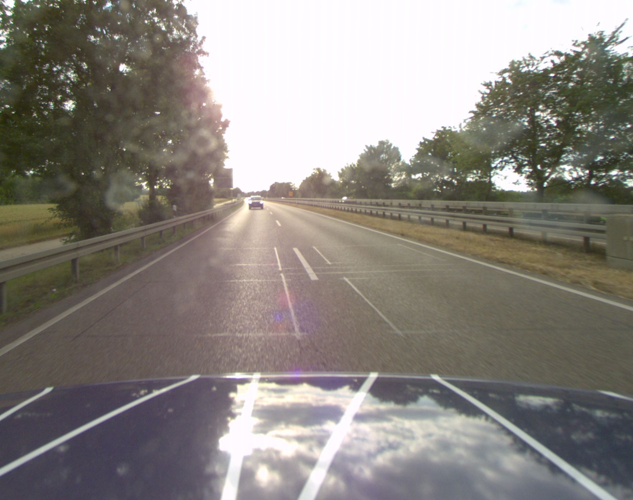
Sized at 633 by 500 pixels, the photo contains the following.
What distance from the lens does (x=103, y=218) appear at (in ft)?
37.5

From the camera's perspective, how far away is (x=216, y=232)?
1559 centimetres

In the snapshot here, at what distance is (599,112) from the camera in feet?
81.2

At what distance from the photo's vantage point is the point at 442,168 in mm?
40907

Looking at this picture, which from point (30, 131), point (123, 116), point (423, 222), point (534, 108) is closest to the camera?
point (30, 131)

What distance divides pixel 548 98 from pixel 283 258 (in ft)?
77.2

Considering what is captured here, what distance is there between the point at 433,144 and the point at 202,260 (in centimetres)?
4125

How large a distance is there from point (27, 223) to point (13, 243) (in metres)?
4.02

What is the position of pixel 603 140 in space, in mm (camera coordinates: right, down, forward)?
(19001, -7684, 26438)

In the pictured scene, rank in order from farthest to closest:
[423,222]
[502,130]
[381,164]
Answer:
1. [381,164]
2. [502,130]
3. [423,222]

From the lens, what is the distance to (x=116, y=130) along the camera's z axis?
36.2 ft

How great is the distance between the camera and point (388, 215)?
2626 cm

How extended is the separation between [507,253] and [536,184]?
21.8 meters

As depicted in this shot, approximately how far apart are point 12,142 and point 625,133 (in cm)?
3613

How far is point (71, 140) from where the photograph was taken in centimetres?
921

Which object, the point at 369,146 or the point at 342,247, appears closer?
the point at 342,247

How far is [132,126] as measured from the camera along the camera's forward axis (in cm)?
1093

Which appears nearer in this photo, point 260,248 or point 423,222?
point 260,248

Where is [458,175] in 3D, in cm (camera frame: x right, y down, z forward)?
(1500, -834, 4046)

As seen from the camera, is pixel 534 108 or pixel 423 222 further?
pixel 534 108

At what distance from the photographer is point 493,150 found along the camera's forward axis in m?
26.5

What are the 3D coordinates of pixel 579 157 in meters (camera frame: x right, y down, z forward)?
(18.49, -6.89, 28.03)

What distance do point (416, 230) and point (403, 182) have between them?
46096 millimetres
